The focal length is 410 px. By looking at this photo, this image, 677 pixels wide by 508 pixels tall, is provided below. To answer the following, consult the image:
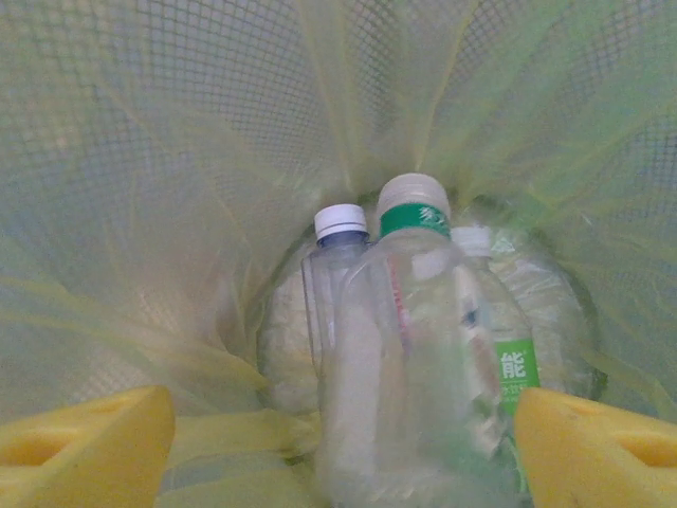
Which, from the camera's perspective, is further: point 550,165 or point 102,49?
point 550,165

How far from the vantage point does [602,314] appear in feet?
0.791

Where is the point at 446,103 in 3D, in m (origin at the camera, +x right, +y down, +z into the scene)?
(0.045, -0.064, 0.178)

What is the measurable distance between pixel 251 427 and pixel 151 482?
0.155 m

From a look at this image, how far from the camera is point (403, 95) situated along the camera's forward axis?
17.3 cm

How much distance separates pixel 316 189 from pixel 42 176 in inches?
5.62

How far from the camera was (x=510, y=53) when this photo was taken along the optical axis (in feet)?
0.473

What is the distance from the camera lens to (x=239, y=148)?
0.159m

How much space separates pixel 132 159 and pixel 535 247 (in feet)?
0.804

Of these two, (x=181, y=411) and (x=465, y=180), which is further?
(x=465, y=180)

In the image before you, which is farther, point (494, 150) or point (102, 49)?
point (494, 150)

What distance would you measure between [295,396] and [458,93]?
0.681 ft

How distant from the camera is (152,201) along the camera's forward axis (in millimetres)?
142

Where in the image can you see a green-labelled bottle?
(423, 361)

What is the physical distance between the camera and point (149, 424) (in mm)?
83

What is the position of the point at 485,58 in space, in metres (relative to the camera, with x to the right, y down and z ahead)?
(0.051, -0.069, 0.148)

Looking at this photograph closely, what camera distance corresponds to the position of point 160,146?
0.130 meters

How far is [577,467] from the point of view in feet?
0.231
